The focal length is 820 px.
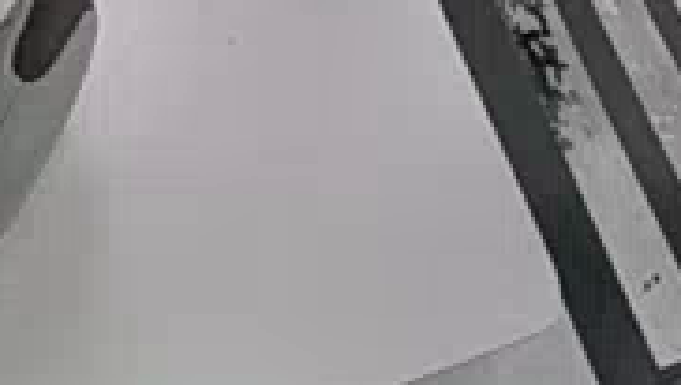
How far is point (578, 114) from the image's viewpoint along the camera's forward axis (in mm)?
2597

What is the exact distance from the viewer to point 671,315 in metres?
2.474

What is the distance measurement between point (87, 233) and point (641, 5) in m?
3.541

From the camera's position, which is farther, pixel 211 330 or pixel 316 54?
pixel 316 54

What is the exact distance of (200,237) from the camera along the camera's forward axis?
347mm

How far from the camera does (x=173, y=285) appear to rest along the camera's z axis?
32.9cm

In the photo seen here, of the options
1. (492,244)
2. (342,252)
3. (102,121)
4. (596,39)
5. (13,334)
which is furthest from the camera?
(596,39)

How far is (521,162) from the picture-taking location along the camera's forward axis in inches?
87.21

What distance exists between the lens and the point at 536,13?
8.833 ft

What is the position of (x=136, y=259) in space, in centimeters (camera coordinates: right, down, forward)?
(-8.2, 2.7, 32.0)

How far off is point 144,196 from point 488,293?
22.7 cm

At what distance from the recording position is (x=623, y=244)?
242.7 cm

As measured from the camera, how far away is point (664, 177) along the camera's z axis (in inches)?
112.75

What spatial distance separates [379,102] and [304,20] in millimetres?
66

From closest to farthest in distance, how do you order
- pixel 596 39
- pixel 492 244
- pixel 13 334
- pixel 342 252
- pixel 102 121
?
pixel 13 334
pixel 102 121
pixel 342 252
pixel 492 244
pixel 596 39

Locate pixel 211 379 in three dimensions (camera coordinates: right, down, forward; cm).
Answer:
(-5.2, 7.3, 32.5)

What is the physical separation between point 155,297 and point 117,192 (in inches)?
1.76

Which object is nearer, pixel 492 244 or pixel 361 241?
pixel 361 241

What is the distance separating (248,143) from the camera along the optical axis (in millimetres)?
390

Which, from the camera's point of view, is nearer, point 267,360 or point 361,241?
point 267,360

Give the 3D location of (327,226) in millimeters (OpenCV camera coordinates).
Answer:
(-8, 16, 408)

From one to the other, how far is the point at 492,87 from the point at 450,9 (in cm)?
24.6
